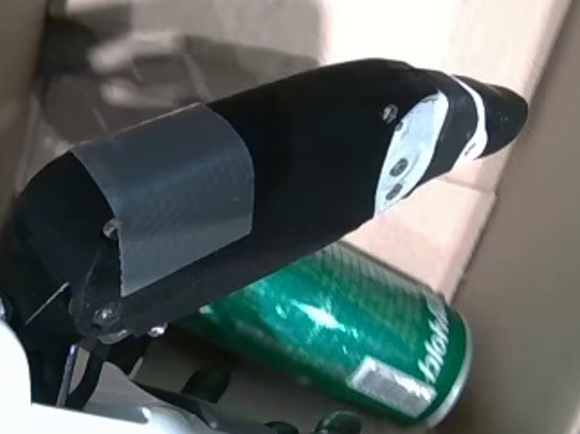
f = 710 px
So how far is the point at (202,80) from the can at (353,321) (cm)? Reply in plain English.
Straight-line distance, the point at (202,80) to the can at (353,321): 10 cm.
